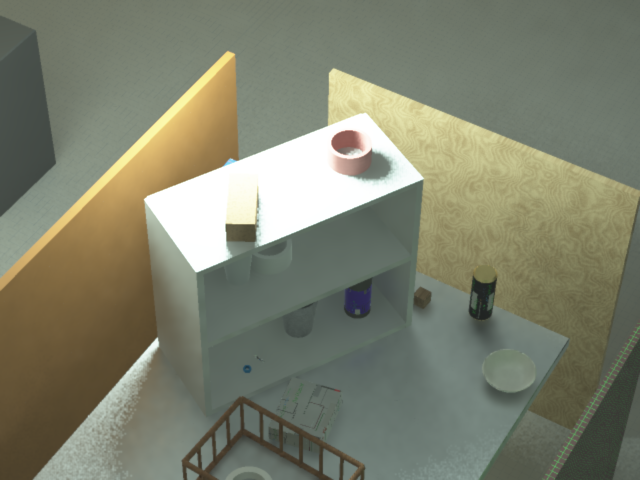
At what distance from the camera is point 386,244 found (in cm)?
335.4

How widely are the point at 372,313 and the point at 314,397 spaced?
28.8cm

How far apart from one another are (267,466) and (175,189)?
60.1 centimetres

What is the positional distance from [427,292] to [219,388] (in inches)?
20.67

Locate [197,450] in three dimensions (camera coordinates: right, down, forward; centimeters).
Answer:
(-24.2, 41.6, 312.4)

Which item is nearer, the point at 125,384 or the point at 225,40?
the point at 125,384

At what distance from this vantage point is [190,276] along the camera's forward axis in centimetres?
304.1

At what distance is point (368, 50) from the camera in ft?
17.107

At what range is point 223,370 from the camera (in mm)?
3396

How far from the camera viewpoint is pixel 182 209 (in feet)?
10.206

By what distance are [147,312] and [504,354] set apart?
32.30 inches

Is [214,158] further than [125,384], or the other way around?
[214,158]

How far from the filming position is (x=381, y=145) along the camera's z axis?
324.4 cm

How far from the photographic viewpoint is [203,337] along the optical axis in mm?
3142

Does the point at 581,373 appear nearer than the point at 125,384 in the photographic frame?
No

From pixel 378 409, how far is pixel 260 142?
172.0 cm

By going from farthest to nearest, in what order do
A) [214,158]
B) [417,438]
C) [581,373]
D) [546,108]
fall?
[546,108]
[581,373]
[214,158]
[417,438]

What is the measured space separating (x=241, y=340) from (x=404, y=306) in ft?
1.196

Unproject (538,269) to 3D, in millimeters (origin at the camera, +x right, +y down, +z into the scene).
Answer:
(529, 71, 3827)

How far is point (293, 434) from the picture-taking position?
127.93 inches

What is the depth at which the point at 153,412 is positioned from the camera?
3.335 metres

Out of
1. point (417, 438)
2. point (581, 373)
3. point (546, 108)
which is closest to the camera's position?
point (417, 438)

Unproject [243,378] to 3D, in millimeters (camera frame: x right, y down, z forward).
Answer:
(-164, 296, 3381)
